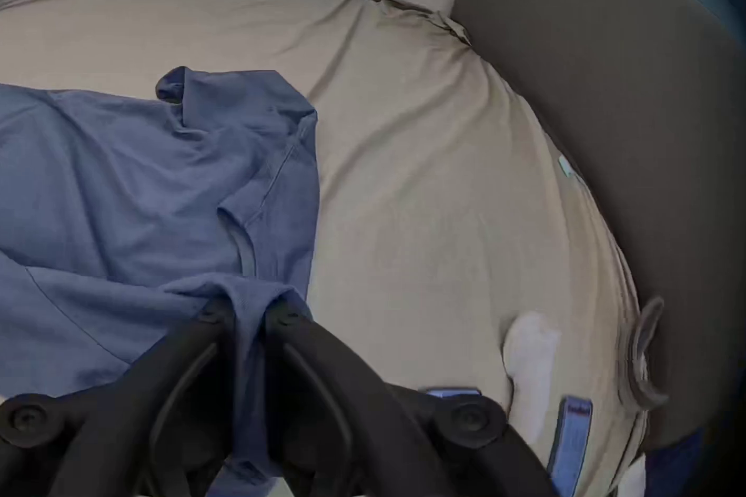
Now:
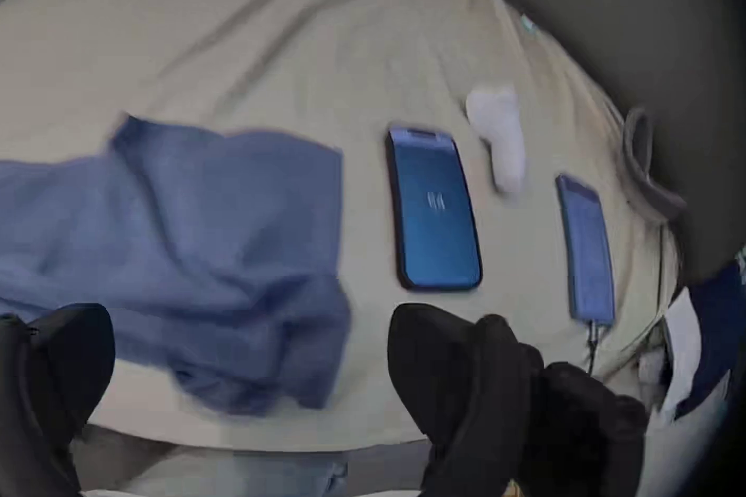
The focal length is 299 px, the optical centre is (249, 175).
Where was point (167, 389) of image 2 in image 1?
out of view
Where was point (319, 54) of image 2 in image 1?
[354, 250]
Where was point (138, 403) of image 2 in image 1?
out of view
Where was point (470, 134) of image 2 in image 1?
[499, 375]
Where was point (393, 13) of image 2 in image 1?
[442, 167]
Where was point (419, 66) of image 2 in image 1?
[466, 270]
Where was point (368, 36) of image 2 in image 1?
[415, 214]
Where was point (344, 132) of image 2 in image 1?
hidden
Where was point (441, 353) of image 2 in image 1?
on the gripper
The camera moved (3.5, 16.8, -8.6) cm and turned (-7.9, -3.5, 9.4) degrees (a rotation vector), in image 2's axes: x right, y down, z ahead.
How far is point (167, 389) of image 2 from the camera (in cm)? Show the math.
In image 1: out of view, so can't triangulate
Estimated depth ≈ 16.2 cm
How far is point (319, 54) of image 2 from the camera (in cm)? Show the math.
In image 1: (354, 250)
Lens distortion: too large to triangulate
Estimated depth ≈ 35.1 cm
